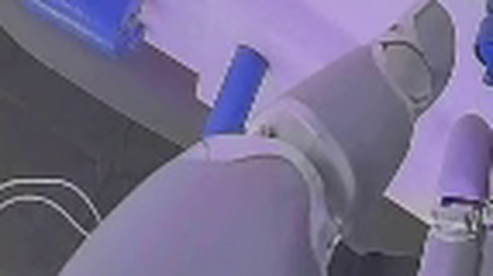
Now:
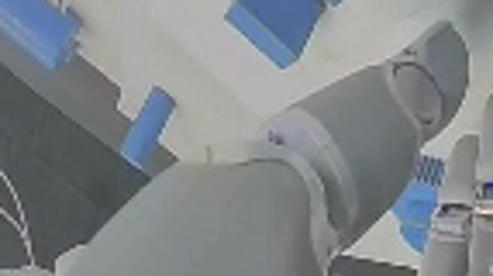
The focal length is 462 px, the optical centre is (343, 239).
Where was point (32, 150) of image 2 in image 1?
[118, 171]
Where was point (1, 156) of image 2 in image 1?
[87, 181]
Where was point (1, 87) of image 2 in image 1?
[81, 113]
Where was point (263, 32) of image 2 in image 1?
out of view
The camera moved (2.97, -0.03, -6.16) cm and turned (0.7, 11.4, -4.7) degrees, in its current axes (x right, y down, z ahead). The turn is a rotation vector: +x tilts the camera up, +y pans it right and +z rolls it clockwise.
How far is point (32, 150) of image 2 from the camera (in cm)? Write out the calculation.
Same point in image 1: (118, 171)
Lens distortion: too large to triangulate
Estimated depth ≈ 105.8 cm
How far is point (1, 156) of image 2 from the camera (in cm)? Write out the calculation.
Same point in image 1: (87, 181)
Lens distortion: too large to triangulate
Estimated depth ≈ 101.0 cm
